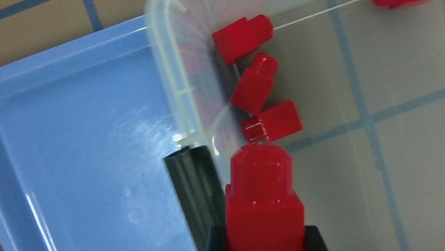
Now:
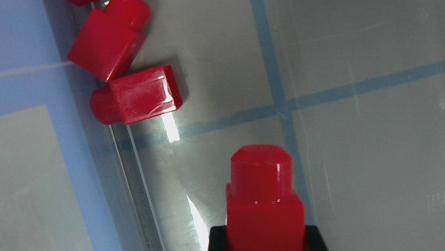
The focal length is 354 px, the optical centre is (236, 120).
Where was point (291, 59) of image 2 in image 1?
[371, 86]
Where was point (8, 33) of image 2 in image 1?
[214, 91]
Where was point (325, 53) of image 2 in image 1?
[395, 80]
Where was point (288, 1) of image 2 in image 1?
[366, 46]
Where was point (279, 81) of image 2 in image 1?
[364, 103]
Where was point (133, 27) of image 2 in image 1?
[269, 77]
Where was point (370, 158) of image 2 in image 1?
[435, 152]
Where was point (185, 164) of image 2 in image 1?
[300, 168]
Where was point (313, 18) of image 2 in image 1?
[385, 56]
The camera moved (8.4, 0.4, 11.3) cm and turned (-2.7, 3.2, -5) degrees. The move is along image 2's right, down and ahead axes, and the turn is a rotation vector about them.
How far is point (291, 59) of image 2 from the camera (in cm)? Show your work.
In image 1: (371, 86)
Lens distortion: small
Corrected for the turn = (371, 86) rotated by (2.7, -3.2, 5) degrees = (353, 81)
Disparity in x = 353 - 291 = 62 px
Pixels from centre = 353 - 236 = 117 px
Depth = (focal length × move right - pixels from centre × move ahead) / disparity = (354 × 8.4 - 117 × 11.3) / 62 = (2973.6 - 1322.1) / 62 = 1651.5 / 62 = 26.6 cm
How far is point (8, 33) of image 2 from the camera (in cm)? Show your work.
In image 1: (214, 91)
Lens distortion: small
Corrected for the turn = (214, 91) rotated by (2.7, -3.2, 5) degrees = (197, 71)
Disparity in x = 197 - 8 = 189 px
Pixels from centre = 197 - 236 = -39 px
Depth = (focal length × move right - pixels from centre × move ahead) / disparity = (354 × 8.4 - (-39) × 11.3) / 189 = (2973.6 - (-440.7)) / 189 = 3414.3 / 189 = 18.1 cm
